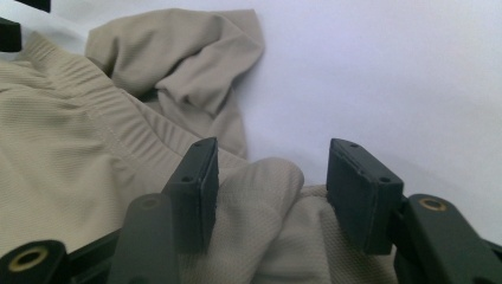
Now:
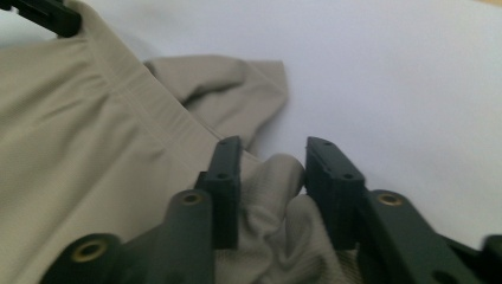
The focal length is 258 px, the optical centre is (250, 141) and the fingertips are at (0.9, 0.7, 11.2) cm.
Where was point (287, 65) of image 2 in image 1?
[260, 13]
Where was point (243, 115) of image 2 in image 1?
[217, 69]
